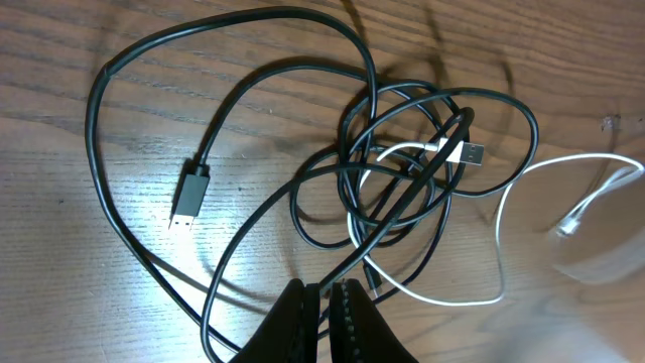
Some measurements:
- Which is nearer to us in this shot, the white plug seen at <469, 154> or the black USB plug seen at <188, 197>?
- the black USB plug
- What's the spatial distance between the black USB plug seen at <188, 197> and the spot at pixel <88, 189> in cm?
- about 5.1cm
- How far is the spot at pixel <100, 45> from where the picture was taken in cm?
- about 15.0cm
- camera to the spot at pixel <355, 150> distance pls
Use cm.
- about 21.3cm
